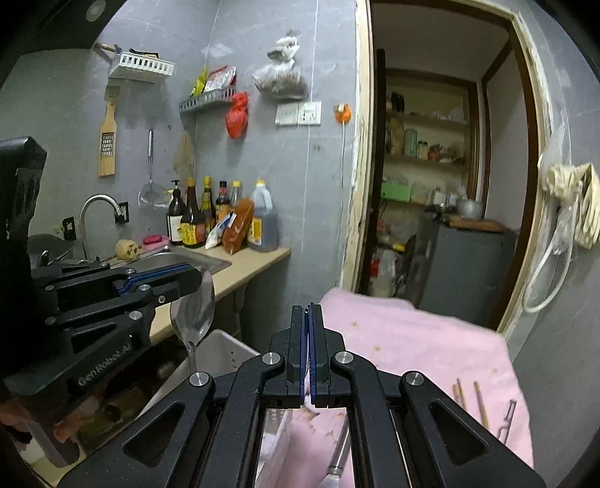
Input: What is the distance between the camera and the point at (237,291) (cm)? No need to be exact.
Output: 88cm
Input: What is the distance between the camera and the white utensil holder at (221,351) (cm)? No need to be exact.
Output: 18cm
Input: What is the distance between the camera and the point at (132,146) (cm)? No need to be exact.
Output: 63cm
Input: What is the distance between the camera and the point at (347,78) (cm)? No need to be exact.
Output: 61cm
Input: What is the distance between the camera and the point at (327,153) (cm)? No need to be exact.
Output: 72cm
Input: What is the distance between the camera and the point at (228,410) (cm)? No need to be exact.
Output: 5cm
